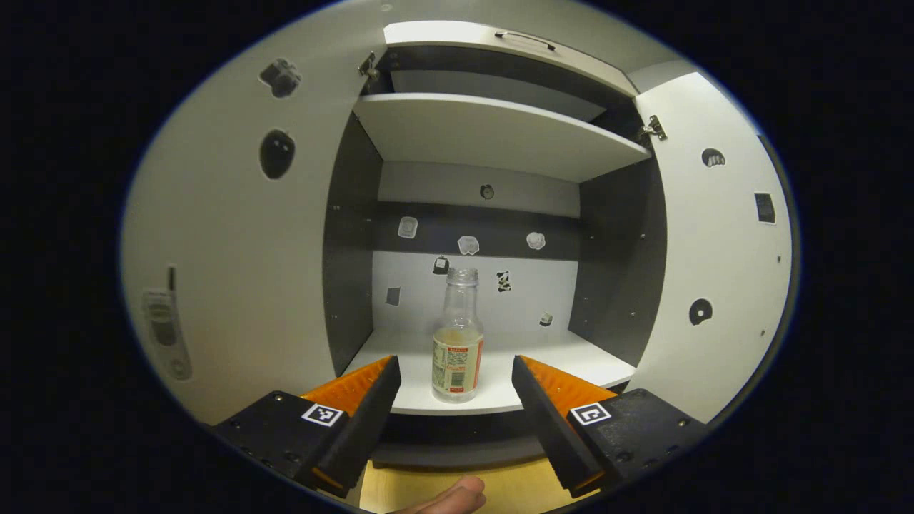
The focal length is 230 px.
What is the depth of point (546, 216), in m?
0.49
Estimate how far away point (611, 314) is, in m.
0.37
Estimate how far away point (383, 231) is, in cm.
45.8
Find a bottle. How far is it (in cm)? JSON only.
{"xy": [458, 327], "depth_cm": 23.9}
